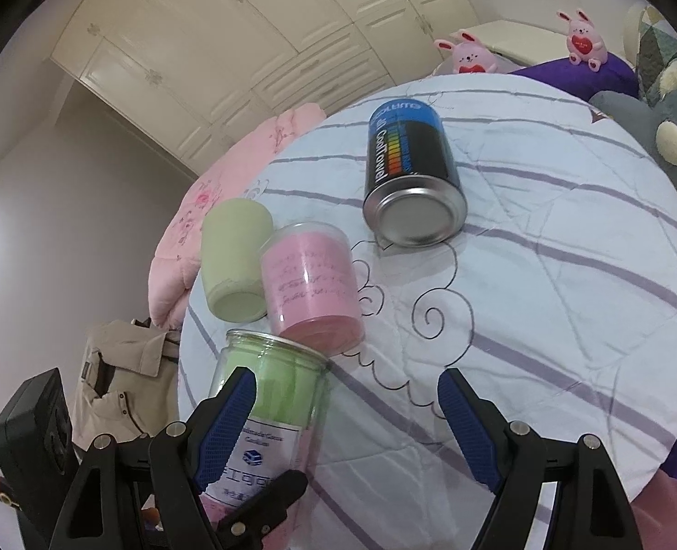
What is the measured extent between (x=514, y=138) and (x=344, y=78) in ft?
5.859

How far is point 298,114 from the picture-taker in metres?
1.264

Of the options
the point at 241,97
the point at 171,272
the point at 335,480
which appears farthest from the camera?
the point at 241,97

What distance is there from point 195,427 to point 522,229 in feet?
0.621

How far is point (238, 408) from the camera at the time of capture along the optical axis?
90mm

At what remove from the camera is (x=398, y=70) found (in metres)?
1.476

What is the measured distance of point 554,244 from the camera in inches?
5.05

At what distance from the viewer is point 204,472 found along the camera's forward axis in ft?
0.190

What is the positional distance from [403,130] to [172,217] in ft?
10.740

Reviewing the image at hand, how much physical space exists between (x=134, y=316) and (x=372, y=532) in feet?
8.882

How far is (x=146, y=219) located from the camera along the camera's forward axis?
96.71 inches

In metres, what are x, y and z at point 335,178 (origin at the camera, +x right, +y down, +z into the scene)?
(-0.004, -0.104, 0.292)

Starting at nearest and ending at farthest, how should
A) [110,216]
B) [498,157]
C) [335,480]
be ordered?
[335,480] < [498,157] < [110,216]

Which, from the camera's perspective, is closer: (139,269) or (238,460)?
(238,460)

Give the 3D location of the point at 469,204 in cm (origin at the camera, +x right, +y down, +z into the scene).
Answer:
(9.0, -5.1, 17.9)

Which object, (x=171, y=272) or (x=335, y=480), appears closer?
(x=335, y=480)

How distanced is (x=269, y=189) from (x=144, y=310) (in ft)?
8.206

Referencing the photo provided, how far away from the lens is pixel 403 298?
0.173 meters

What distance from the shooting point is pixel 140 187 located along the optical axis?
8.122 ft

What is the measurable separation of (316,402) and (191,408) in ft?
0.613

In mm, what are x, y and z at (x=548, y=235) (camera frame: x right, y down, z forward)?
(123, -26, 133)

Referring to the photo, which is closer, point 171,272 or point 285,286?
point 285,286

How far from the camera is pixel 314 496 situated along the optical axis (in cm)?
13.3
